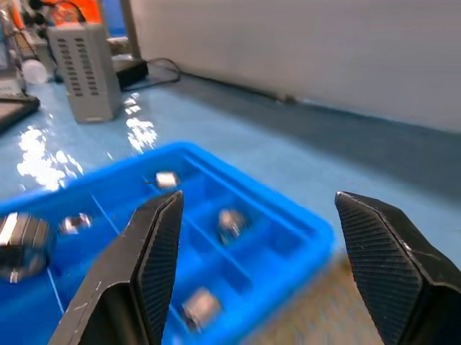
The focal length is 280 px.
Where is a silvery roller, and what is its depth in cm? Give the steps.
Position in the image: (27, 240)
Opposite edges: (27, 213), (27, 276)
Size in the image = 276 - 213 = 63 px
Actual size ≈ 4.2 cm
Distance from the camera = focal length × actual size / size in the image = 280 × 4.2 / 63 = 18.7 cm
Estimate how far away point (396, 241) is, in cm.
7.0
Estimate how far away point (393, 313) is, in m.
0.07
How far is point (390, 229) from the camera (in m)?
0.07
